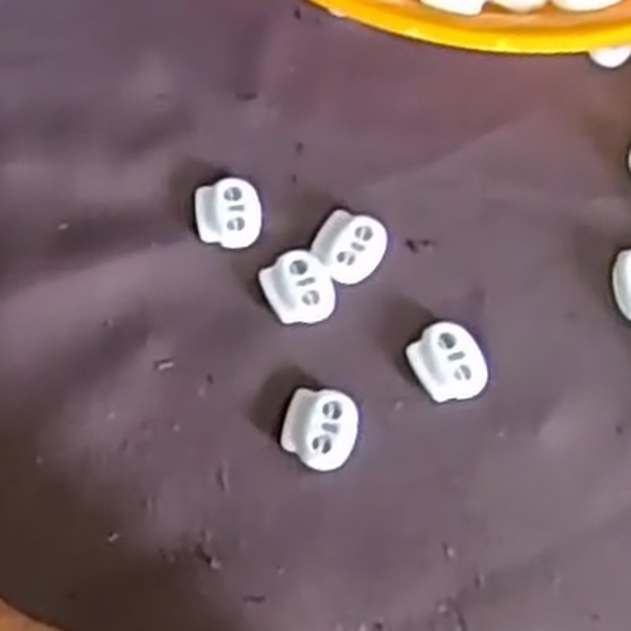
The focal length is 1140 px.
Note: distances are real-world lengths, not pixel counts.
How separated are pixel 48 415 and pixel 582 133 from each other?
7.48 inches

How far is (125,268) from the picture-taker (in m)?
0.328

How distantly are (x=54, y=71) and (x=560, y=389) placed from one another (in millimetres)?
181

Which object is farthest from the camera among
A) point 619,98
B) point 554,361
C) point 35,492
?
point 619,98

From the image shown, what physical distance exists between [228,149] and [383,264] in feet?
0.194

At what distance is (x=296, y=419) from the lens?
1.034ft

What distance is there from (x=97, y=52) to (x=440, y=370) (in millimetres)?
147

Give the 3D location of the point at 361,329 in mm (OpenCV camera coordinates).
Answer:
(13, 4, 333)

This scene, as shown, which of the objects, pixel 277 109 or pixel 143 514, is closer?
pixel 143 514

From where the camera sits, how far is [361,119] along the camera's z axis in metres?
0.363

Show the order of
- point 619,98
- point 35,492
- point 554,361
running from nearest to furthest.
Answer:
point 35,492 → point 554,361 → point 619,98

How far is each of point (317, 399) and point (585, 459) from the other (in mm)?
76

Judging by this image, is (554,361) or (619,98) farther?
(619,98)

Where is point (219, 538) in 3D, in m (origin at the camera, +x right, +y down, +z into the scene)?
(-0.026, 0.058, 0.303)

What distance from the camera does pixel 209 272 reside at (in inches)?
13.10

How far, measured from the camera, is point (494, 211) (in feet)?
1.170

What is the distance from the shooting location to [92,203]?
13.24 inches

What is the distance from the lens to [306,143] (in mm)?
354

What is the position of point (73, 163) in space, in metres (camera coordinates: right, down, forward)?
(-0.074, -0.046, 0.340)

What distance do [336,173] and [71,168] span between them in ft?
0.268

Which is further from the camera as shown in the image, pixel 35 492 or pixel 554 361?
pixel 554 361

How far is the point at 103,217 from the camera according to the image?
13.16 inches

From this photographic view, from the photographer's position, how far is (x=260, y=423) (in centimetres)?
31.7
